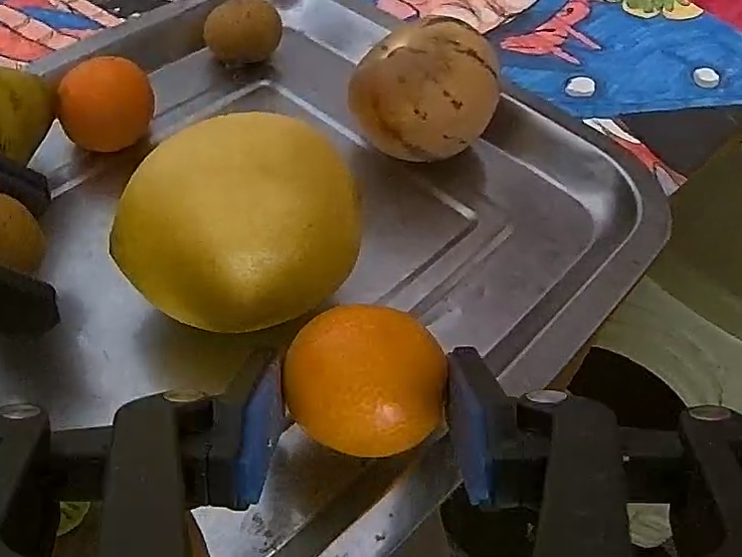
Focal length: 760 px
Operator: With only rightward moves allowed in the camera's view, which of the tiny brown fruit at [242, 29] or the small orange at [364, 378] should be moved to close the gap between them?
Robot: the tiny brown fruit
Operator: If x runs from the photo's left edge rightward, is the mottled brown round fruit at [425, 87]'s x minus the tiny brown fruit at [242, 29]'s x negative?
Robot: no
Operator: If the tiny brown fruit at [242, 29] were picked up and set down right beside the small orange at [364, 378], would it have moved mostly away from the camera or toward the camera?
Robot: toward the camera
